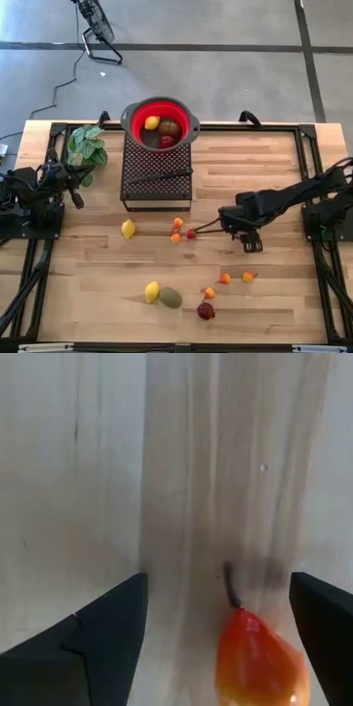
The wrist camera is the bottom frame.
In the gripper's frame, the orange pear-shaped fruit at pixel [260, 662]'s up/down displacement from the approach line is 0.7 inches down.
